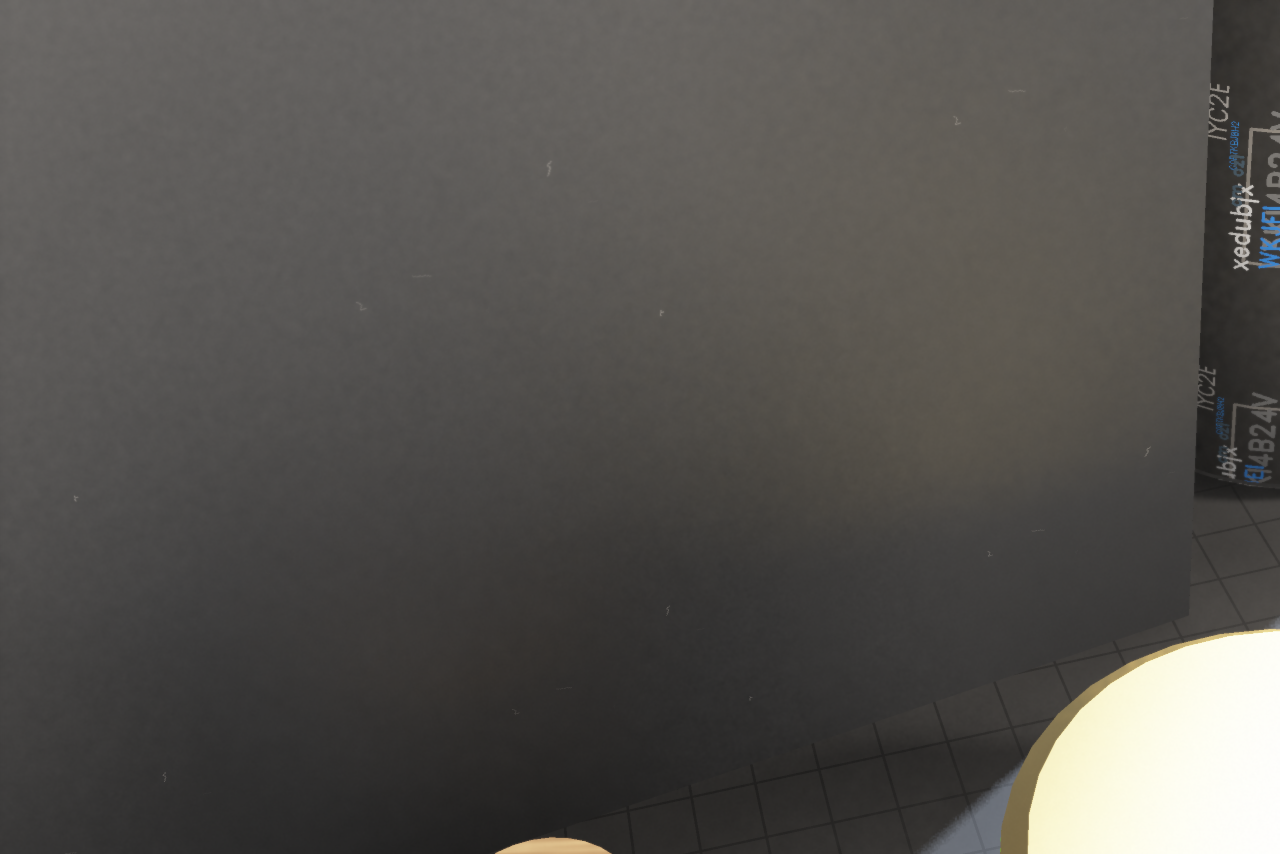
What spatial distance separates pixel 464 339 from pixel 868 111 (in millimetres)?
61

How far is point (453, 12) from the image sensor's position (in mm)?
184

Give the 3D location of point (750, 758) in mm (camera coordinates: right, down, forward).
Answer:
(20, 59, 279)

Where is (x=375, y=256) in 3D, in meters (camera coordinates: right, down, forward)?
(-0.034, -0.022, 0.201)

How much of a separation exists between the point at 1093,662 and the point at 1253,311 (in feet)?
0.222

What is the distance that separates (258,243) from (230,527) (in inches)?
1.79

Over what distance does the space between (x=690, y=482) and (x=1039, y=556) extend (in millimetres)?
68

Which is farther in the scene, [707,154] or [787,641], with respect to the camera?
[787,641]

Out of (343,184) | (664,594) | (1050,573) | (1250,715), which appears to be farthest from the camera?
(1050,573)

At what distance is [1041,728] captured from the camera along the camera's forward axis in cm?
27.4

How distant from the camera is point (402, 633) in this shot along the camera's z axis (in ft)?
0.789

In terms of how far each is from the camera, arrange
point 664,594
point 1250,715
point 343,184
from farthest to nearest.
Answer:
point 664,594
point 1250,715
point 343,184

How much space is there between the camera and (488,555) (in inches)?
9.27

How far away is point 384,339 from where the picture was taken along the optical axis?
20.9 centimetres

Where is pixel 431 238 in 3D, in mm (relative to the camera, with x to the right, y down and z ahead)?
(-27, -24, 201)

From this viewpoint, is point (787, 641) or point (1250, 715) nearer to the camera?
point (1250, 715)

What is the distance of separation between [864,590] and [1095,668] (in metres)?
0.051

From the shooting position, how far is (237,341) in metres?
0.203

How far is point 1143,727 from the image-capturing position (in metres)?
0.228

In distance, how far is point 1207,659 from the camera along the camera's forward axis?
23.5 centimetres

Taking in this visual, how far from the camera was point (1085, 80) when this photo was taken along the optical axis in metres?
0.212

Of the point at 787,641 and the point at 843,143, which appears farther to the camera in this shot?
the point at 787,641

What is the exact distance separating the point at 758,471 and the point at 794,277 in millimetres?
34
